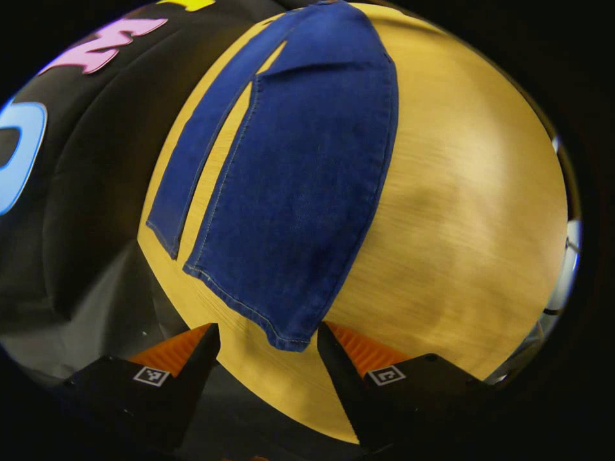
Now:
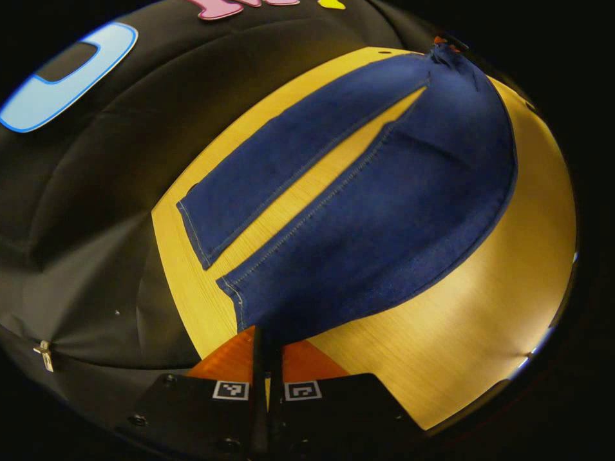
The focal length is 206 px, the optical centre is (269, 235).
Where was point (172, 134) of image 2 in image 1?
[121, 167]
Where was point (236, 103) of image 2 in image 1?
[159, 120]
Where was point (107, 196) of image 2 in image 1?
[94, 239]
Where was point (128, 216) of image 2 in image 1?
[120, 249]
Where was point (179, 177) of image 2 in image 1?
[145, 201]
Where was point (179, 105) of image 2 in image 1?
[114, 143]
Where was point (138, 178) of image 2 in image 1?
[111, 214]
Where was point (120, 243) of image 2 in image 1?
[123, 276]
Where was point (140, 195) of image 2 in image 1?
[123, 229]
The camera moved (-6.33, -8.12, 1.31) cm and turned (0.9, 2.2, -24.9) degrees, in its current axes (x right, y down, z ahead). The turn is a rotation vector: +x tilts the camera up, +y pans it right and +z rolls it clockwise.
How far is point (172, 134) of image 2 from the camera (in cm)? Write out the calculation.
Match in image 1: (121, 167)
Lens distortion: too large to triangulate
Depth: about 41.3 cm
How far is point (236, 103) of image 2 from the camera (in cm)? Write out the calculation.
Match in image 1: (159, 120)
Lens distortion: too large to triangulate
Depth: about 45.2 cm
